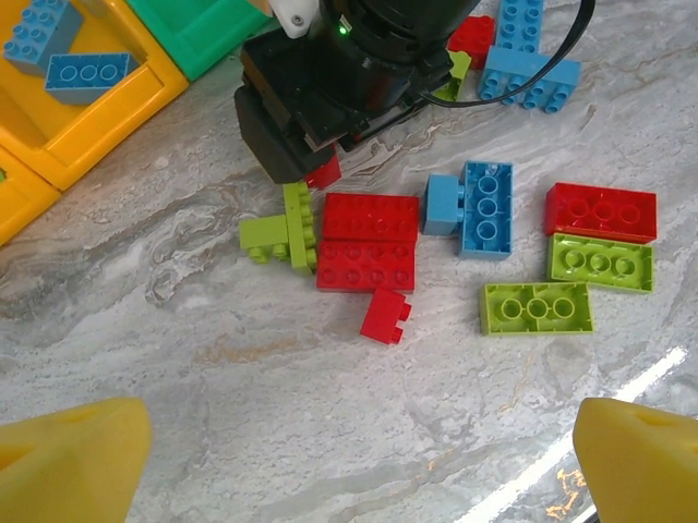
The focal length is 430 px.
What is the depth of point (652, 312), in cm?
28.0
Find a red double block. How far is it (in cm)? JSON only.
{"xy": [366, 241], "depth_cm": 28.5}
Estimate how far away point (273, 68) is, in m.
0.204
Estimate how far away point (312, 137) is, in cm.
20.7
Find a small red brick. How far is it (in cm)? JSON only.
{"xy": [385, 315], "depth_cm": 26.0}
